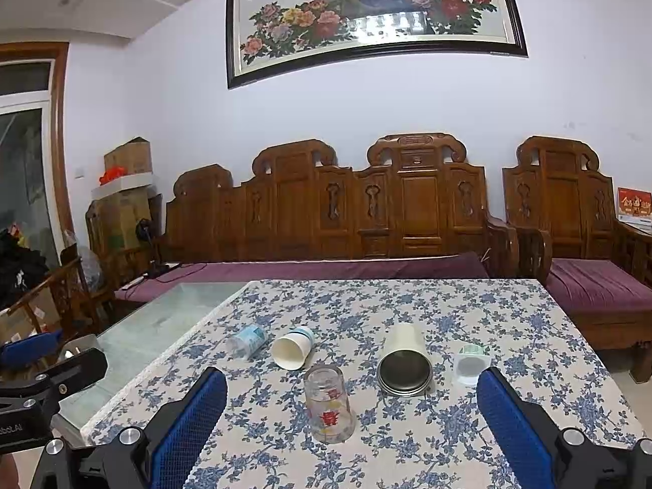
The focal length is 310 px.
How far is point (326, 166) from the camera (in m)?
1.639
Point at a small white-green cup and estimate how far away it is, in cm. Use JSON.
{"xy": [471, 364], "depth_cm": 47.7}
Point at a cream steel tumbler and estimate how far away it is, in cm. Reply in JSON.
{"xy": [405, 360], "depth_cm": 50.4}
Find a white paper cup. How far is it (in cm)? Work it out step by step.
Pixel: (293, 348)
Opposite edges: (275, 338), (309, 355)
Size in the image = √((309 − 275)² + (355 − 338)²) = 38 px
Actual size ≈ 7.2 cm
Distance from the camera = focal length × actual size / size in the image = 310 × 7.2 / 38 = 58.7 cm
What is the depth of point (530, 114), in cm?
128.5
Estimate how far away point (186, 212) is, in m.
1.915
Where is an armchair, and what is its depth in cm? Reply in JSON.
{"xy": [590, 268], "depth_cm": 113.7}
